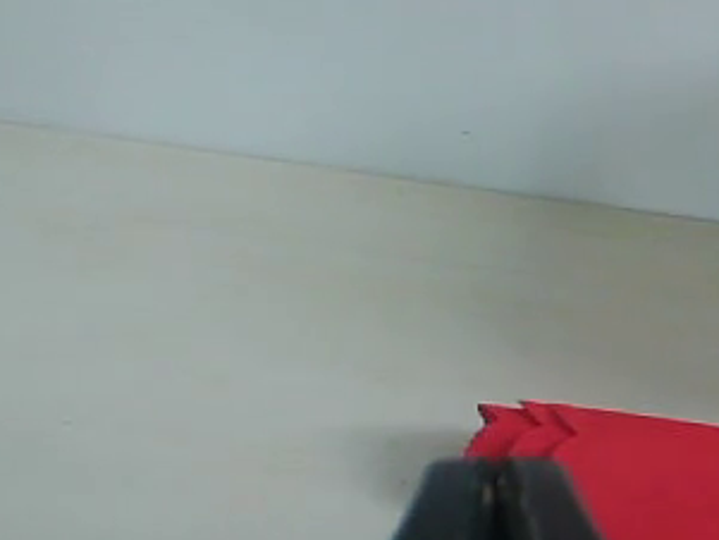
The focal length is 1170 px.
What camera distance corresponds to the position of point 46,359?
51.7cm

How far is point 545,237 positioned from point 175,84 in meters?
0.237

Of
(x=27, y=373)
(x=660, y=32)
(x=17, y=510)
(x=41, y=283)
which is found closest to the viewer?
(x=17, y=510)

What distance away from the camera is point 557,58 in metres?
0.658

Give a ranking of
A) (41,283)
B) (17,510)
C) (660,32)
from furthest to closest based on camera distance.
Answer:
(660,32) > (41,283) > (17,510)

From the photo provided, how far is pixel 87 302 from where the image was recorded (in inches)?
22.04

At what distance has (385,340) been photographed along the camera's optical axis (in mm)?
547

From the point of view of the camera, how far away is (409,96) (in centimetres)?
68.5

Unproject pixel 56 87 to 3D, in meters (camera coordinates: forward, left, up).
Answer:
(0.722, 0.178, 0.109)

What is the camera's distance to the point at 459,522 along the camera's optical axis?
100 millimetres

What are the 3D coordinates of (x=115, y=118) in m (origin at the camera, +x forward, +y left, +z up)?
(0.725, 0.144, 0.091)

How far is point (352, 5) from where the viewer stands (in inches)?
26.22

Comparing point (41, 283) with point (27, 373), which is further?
point (41, 283)

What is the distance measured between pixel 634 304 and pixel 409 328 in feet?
0.397

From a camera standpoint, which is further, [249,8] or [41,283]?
[249,8]

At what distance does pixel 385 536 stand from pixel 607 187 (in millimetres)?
327

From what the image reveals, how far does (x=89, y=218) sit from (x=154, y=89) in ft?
0.371

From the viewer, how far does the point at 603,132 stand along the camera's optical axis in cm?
67.3

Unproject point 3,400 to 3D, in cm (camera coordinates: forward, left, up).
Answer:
(49.2, 14.0, -5.1)

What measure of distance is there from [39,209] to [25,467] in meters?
0.215

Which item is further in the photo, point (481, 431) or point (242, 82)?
point (242, 82)

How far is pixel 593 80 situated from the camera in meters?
0.660

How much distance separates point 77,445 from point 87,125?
12.12 inches
